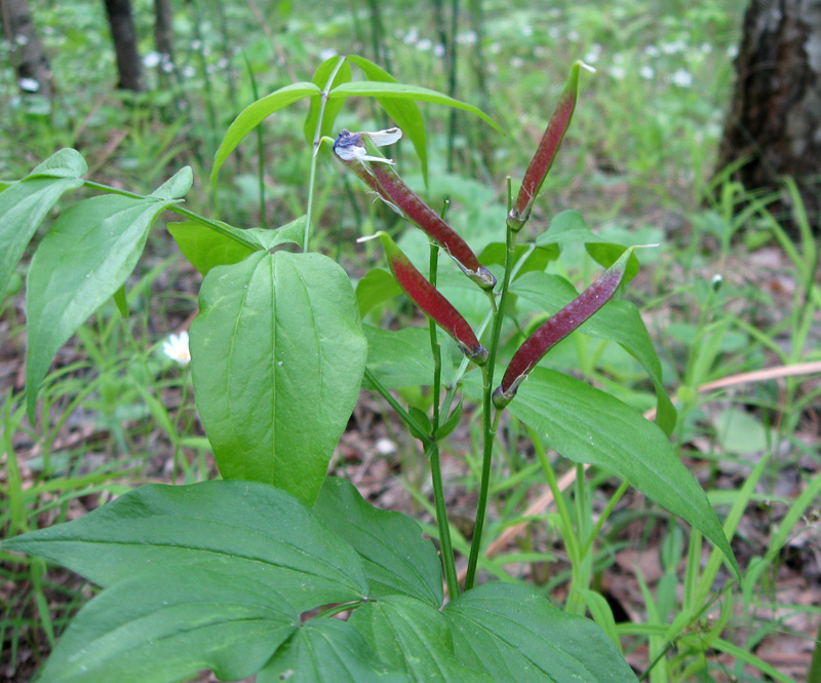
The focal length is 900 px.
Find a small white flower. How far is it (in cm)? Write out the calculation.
Position in the image: (357, 145)
Opposite edges: (334, 149), (401, 136)
Size in the image = √((401 − 334)² + (149 − 136)²) = 68 px
Real size ≈ 1.7 cm
Distance from the camera = focal length × real size ÷ size in the image = 900 × 1.7 ÷ 68 = 22.5 cm
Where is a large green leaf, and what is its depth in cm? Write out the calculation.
Position in the image: (614, 444)
Opposite edges: (466, 378), (737, 565)
Size in the image = √((737 − 466)² + (565 − 378)²) = 329 px
Real size ≈ 8.7 cm
Distance from the camera = focal length × real size ÷ size in the image = 900 × 8.7 ÷ 329 = 23.8 cm
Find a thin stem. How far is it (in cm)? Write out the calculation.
Position in the image: (486, 416)
Opposite edges: (468, 589), (508, 228)
Size in the image = √((508 − 468)² + (589 − 228)²) = 363 px
Real size ≈ 9.4 cm
Distance from the camera = focal length × real size ÷ size in the image = 900 × 9.4 ÷ 363 = 23.3 cm
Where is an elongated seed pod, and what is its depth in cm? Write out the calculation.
Position in the image: (546, 150)
Opposite edges: (513, 228), (583, 64)
Size in the image = √((583 − 513)² + (228 − 64)²) = 178 px
Real size ≈ 4.2 cm
Distance from the camera = focal length × real size ÷ size in the image = 900 × 4.2 ÷ 178 = 21.2 cm
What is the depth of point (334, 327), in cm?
21.7
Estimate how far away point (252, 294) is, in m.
0.22
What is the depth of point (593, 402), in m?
0.25
